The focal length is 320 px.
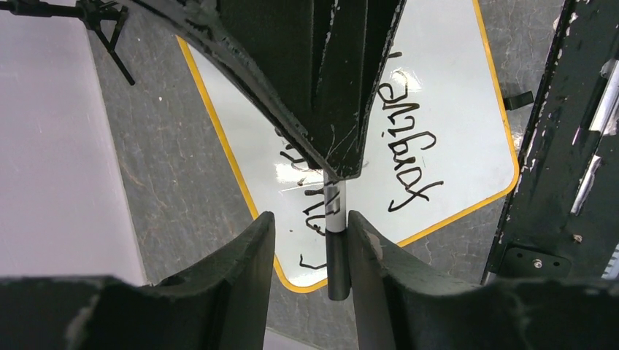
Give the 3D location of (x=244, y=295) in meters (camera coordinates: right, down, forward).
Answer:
(-0.018, 0.031, 0.081)

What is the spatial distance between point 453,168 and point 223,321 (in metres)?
0.30

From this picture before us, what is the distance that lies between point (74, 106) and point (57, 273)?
1.083 ft

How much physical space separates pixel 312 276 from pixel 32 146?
1.844 ft

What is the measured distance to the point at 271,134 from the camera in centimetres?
27.2

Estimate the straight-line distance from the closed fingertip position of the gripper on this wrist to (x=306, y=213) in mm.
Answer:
138

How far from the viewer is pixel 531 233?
392 mm

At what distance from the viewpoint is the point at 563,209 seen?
0.37 meters

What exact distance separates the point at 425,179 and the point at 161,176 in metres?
0.51

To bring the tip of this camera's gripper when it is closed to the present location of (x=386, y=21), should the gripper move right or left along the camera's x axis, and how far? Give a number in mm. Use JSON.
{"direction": "right", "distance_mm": 26}

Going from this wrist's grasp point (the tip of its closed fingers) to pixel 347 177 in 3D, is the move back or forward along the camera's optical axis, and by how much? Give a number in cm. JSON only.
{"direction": "back", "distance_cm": 1.9}

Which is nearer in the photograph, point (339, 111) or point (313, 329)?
point (339, 111)

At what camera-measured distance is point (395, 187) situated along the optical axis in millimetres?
306

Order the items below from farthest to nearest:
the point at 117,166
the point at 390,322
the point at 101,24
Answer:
1. the point at 117,166
2. the point at 101,24
3. the point at 390,322

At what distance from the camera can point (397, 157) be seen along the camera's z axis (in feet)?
1.00

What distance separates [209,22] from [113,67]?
1.986ft

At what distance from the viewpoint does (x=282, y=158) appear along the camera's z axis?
0.28 m

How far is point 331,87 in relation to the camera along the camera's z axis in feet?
0.36

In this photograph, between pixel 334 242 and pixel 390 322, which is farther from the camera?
pixel 334 242

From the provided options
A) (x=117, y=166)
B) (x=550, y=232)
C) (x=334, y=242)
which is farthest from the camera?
(x=117, y=166)

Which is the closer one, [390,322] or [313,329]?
[390,322]

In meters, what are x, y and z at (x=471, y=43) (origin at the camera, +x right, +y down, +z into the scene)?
(0.156, -0.132, 0.311)

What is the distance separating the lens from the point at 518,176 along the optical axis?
1.231 feet

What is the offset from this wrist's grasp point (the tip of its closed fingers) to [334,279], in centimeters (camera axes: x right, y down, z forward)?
(1.2, 3.3, 0.7)

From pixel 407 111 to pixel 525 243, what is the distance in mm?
254

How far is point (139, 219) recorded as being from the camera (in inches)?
27.66

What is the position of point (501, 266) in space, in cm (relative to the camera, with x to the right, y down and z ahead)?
(24.9, 12.1, 41.9)
